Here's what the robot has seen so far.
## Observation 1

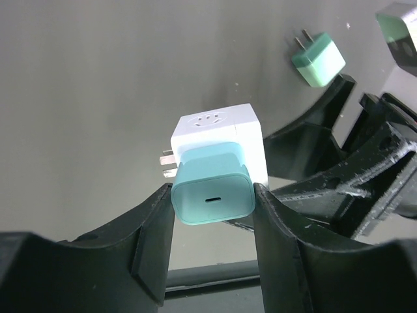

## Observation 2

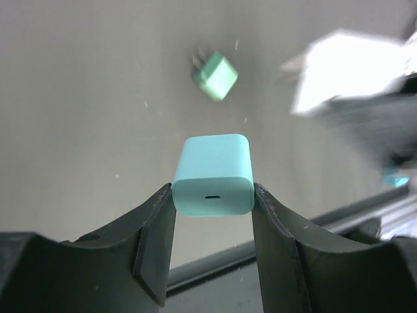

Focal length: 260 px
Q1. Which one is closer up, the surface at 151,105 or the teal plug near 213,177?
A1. the teal plug near 213,177

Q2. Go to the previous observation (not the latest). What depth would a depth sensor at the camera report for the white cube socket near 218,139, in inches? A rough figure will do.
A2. about 6 inches

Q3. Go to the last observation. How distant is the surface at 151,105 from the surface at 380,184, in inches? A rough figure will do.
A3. about 21 inches

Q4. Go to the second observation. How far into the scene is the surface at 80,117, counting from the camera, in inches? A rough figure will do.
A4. about 11 inches

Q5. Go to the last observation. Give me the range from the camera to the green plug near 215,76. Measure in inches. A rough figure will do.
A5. about 12 inches

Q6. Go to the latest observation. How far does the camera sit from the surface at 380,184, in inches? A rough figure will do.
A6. about 23 inches

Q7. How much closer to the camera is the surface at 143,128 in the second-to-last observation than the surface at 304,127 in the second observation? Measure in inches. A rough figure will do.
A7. 7 inches

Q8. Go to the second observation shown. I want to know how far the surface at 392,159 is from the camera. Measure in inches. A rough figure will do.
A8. about 8 inches

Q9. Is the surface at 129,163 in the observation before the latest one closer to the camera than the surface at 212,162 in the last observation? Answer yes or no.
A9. no

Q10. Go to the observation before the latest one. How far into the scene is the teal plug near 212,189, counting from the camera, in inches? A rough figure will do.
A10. about 5 inches

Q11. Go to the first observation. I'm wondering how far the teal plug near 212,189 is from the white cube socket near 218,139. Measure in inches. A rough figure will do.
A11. about 2 inches

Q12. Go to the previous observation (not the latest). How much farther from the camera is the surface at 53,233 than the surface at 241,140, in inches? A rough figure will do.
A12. about 4 inches

